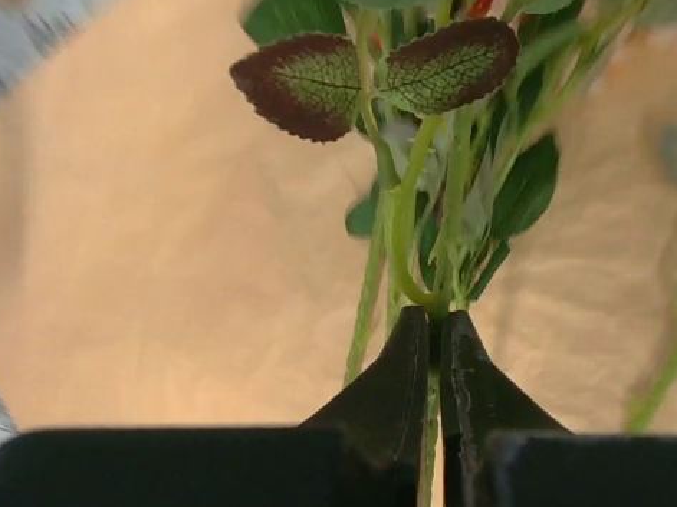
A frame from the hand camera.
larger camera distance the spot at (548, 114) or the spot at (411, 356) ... the spot at (548, 114)
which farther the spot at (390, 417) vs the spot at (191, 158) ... the spot at (191, 158)
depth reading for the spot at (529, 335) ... 27.6 cm
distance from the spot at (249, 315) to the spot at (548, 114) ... 18.3 cm
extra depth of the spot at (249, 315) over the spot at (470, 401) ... 25.3 cm
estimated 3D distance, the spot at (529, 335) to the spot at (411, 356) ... 18.6 cm
